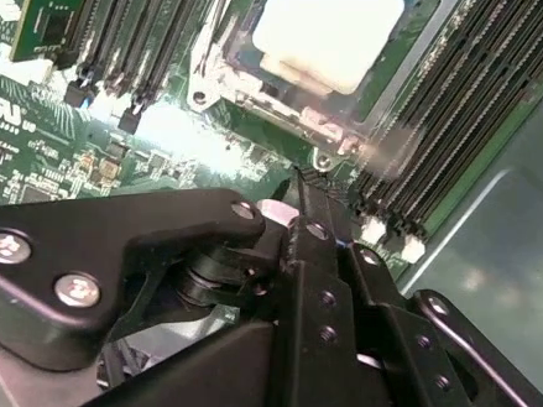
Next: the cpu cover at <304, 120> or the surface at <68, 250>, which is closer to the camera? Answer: The surface at <68, 250>
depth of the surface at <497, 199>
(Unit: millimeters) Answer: About 196 mm
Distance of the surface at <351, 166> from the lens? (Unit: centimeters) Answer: About 20.7 cm
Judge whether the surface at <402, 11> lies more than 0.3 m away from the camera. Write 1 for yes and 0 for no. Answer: 0
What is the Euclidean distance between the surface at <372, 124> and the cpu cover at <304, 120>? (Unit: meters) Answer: About 0.028 m
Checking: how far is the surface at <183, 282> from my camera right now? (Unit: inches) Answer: About 4.2 in
